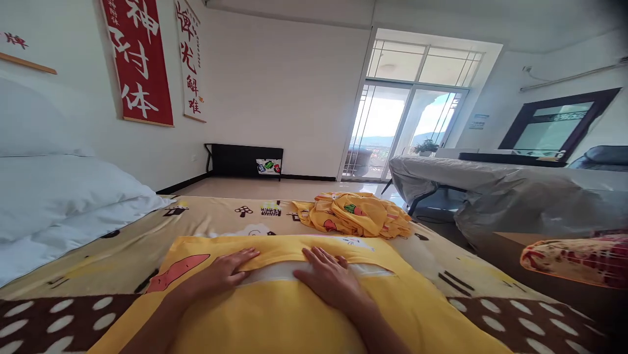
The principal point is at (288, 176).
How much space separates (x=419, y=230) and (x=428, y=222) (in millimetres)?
1399

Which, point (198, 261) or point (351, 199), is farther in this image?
point (351, 199)

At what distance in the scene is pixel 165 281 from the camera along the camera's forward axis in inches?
13.07

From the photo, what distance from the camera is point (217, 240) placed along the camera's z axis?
48.1cm

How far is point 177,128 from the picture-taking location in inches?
65.59

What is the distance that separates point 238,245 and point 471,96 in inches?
178.32

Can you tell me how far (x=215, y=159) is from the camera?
2.609 metres

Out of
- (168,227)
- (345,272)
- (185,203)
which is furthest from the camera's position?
(185,203)

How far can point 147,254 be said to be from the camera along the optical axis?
1.485 feet

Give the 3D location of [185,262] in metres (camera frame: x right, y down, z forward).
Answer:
(-0.254, 0.281, 0.375)

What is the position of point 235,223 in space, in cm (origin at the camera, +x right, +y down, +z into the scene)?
(-23.0, 26.8, 66.1)

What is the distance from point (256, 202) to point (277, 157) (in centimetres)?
166.4

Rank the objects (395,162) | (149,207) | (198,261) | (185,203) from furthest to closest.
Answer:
1. (395,162)
2. (185,203)
3. (149,207)
4. (198,261)

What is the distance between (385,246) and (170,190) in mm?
2134

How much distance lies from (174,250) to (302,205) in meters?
0.574

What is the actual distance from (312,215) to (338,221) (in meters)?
0.112

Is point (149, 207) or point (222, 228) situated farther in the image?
point (149, 207)

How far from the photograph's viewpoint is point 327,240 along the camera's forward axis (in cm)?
42.5

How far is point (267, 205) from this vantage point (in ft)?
2.787

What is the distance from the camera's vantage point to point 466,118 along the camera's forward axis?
2879mm

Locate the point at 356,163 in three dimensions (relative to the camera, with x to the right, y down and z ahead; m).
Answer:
(1.362, -0.358, 3.047)

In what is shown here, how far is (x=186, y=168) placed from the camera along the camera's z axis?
196.8 centimetres
